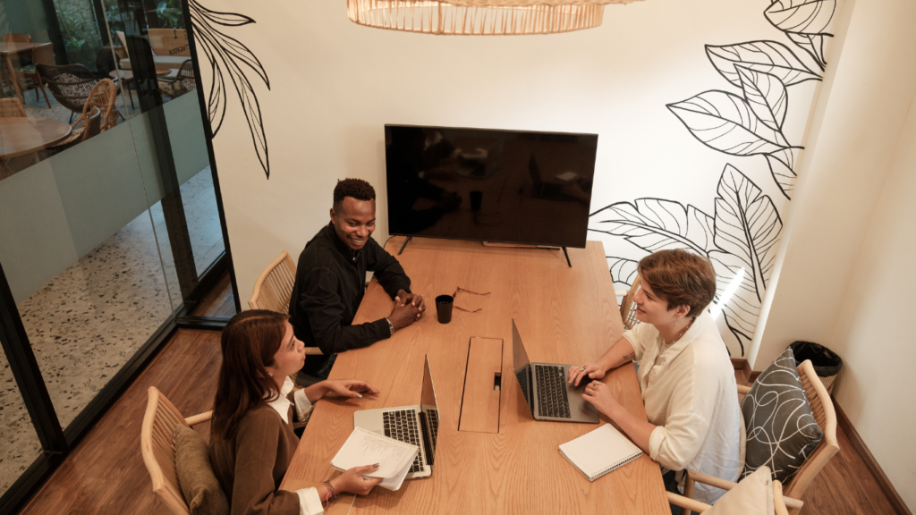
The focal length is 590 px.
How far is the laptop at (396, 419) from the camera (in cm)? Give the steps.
Opposite edges: (425, 357), (425, 477)
Actual size: about 36.4 cm
Size in pixels = 477 - 357 = 120 px
Distance from the camera = focal length * actual size / size in pixels = 590 * 36.4 / 120 = 179.0 cm
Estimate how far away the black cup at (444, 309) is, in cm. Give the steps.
Opposite edges: (444, 294), (444, 323)
Actual size: about 11.6 cm
Size in pixels = 323 - 294 = 29 px
Distance from the camera = focal length * actual size / size in pixels = 590 * 11.6 / 29 = 236.0 cm
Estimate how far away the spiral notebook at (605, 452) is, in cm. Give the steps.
Opposite edges: (559, 446), (642, 453)
Actual size: about 24.5 cm
Size in pixels = sqrt((642 - 559)^2 + (453 - 446)^2) = 83 px
Distance from the camera = focal length * actual size / size in pixels = 590 * 24.5 / 83 = 174.2 cm
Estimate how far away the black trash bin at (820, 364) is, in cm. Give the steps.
Opposite edges: (789, 344), (834, 383)
Actual size: about 31.6 cm
Size in pixels = sqrt((834 - 789)^2 + (383 - 344)^2) = 60 px
Distance from the camera = focal length * actual size / size in pixels = 590 * 31.6 / 60 = 310.7 cm
